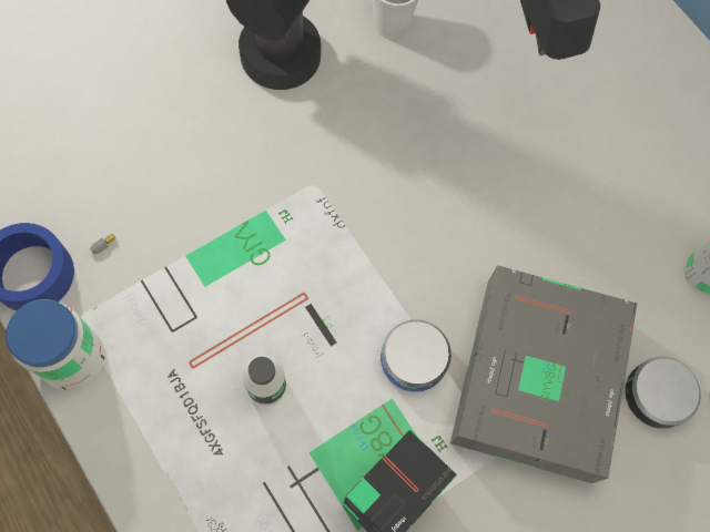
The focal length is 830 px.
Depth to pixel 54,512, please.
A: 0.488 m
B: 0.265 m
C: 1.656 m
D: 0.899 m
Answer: C
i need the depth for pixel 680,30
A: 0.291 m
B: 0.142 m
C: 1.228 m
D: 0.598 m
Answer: C
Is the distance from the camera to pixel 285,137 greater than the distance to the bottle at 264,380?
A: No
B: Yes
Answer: B
